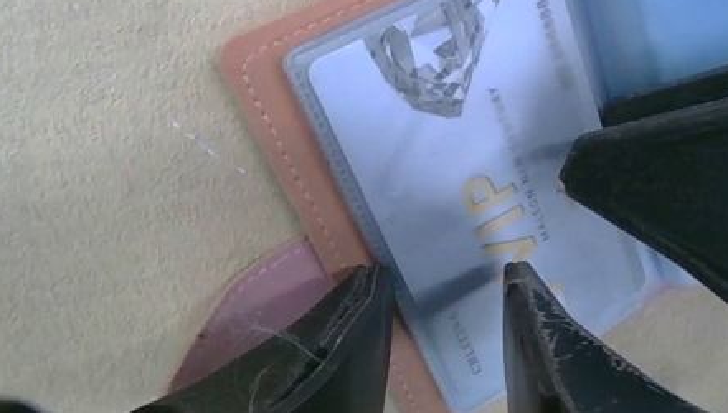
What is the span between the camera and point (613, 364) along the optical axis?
0.087 meters

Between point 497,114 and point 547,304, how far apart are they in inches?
1.90

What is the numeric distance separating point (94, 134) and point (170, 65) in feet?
0.060

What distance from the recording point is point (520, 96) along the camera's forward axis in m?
0.145

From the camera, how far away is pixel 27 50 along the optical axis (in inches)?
5.09

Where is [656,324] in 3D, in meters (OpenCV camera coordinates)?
(0.080, 0.032, 0.185)

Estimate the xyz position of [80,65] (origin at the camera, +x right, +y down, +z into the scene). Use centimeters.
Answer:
(-4.9, -2.5, 13.2)

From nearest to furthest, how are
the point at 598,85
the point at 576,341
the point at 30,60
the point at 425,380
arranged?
1. the point at 576,341
2. the point at 30,60
3. the point at 598,85
4. the point at 425,380

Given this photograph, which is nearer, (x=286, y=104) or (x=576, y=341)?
(x=576, y=341)

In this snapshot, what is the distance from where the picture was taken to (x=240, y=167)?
14.4cm

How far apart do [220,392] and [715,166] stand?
0.288 ft

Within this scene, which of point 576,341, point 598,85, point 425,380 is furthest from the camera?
point 425,380

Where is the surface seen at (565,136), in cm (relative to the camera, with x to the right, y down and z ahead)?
(4.4, -1.5, 15.0)

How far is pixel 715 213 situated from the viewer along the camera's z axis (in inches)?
4.68

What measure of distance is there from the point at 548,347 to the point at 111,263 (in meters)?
0.090

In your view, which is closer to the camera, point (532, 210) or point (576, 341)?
point (576, 341)

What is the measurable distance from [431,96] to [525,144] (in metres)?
0.024

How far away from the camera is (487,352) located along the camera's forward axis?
6.58 inches

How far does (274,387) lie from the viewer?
84 millimetres

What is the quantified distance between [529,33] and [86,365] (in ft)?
0.362

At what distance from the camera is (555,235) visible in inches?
6.18

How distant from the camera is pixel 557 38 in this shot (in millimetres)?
142
